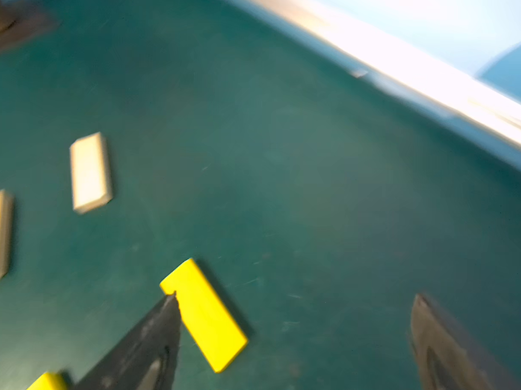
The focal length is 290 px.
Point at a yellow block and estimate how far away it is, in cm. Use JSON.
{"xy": [219, 338], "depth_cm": 26.3}
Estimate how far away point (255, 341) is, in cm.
26.5
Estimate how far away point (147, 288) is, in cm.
28.7
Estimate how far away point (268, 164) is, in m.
0.375
